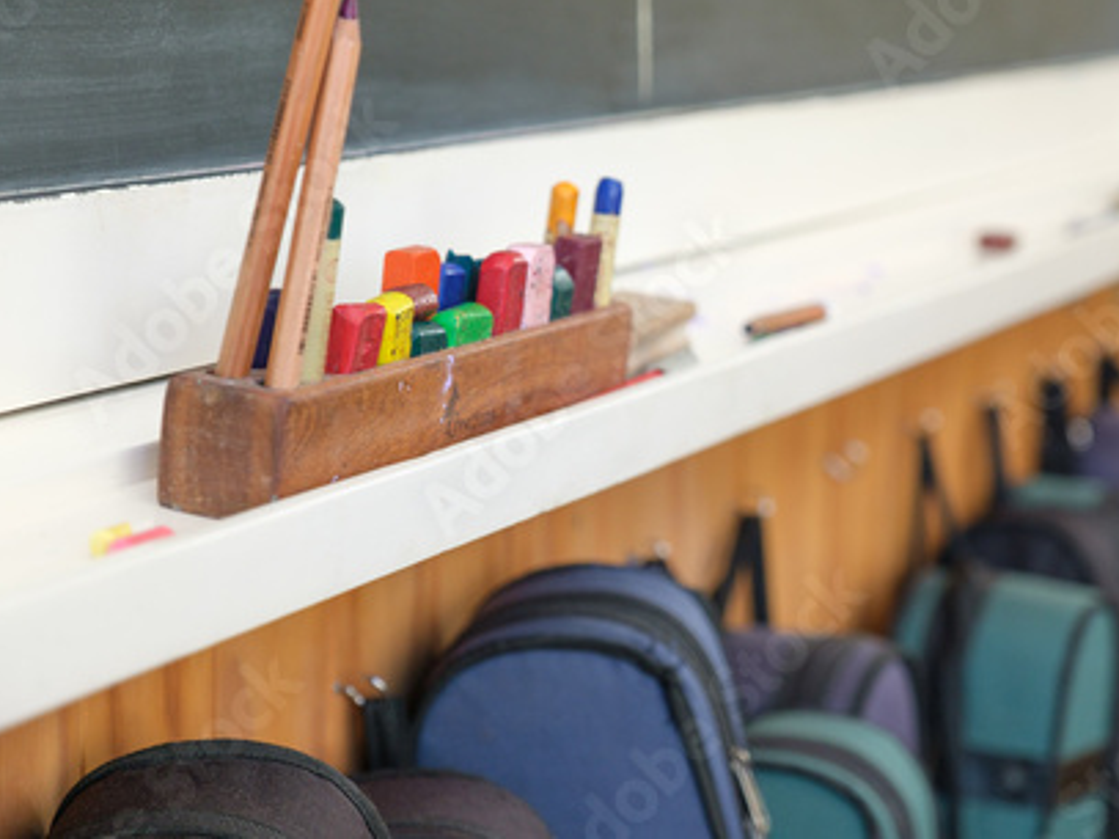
Looking through the camera, the black bag near x=215, y=796 is about 0.881 metres away.
Between the wooden pencil holder near x=375, y=411 and pixel x=732, y=97, the greater distance from the camera belongs to pixel x=732, y=97.
From the camera's viewpoint, the closer of the pencil near x=281, y=166 and the blue backpack near x=597, y=708 is the pencil.
Of the two, pixel x=1004, y=650 and the purple bag near x=449, y=807, the farther is pixel x=1004, y=650.
